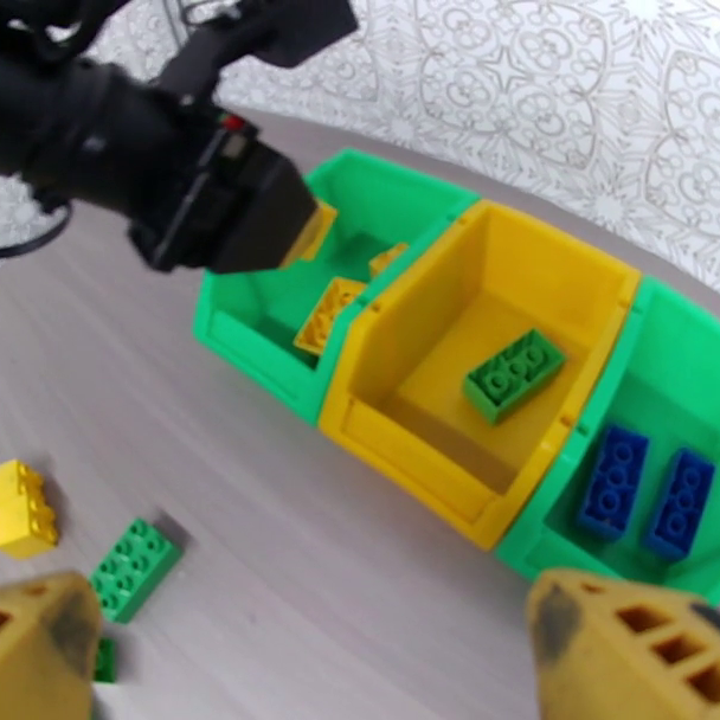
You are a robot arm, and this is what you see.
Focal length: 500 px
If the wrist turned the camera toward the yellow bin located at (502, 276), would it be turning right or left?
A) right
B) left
A) right
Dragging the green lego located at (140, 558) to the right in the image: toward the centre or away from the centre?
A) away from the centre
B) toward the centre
B) toward the centre
